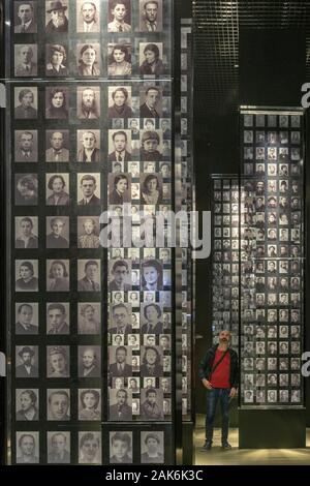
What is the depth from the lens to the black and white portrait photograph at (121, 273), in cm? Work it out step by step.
Edges: (119, 259), (119, 290)
Physical span parallel to the image plane ≈ 14.7 cm
Span in the image = 290 − 259 = 31 px
Focal length ≈ 790 px
Distance from the camera = focal length × physical span / span in the image = 790 × 14.7 / 31 = 374.6 cm
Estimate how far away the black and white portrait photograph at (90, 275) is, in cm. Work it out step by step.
Edges: (89, 259), (89, 291)
Physical span parallel to the image plane ≈ 15.2 cm
Span in the image = 291 − 259 = 32 px
Distance from the camera = focal length × physical span / span in the image = 790 × 15.2 / 32 = 375.2 cm
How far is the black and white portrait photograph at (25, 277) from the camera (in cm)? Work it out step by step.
Edges: (26, 259), (26, 291)
Physical span parallel to the image plane ≈ 14.9 cm
Span in the image = 291 − 259 = 32 px
Distance from the camera = focal length × physical span / span in the image = 790 × 14.9 / 32 = 367.8 cm
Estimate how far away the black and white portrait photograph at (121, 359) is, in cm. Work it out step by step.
Edges: (120, 345), (120, 377)
Physical span parallel to the image plane ≈ 14.6 cm
Span in the image = 377 − 345 = 32 px
Distance from the camera = focal length × physical span / span in the image = 790 × 14.6 / 32 = 360.4 cm
